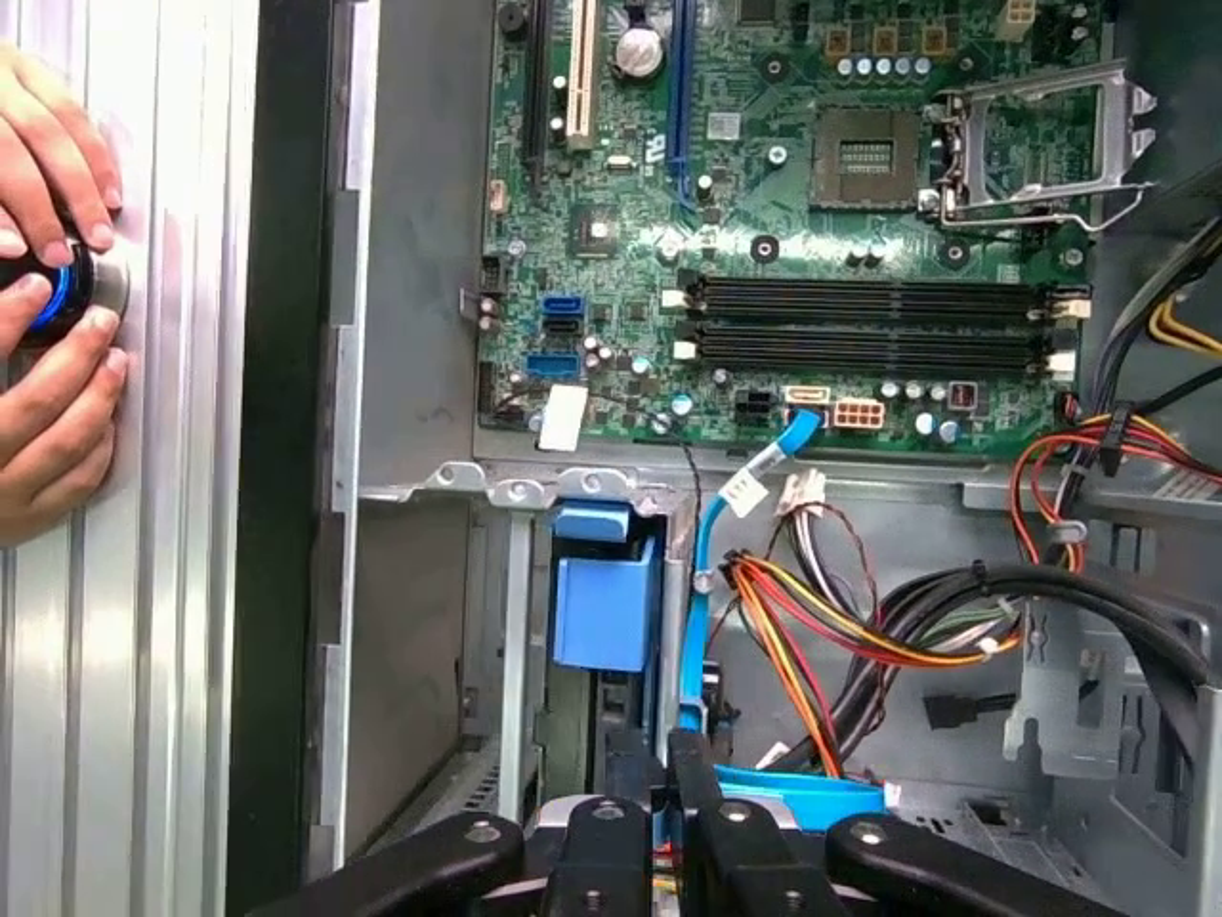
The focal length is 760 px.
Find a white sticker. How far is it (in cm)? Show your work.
Location: (566, 400)
Edge pixels: (557, 449), (569, 387)
Size in the image = sqrt((569 - 557)**2 + (449 - 387)**2) = 63 px
Real size ~ 2.3 cm
Depth = focal length * real size / size in the image = 760 * 2.3 / 63 = 27.7 cm
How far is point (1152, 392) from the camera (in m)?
0.297
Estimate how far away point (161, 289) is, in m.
0.369
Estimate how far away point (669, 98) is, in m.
0.307
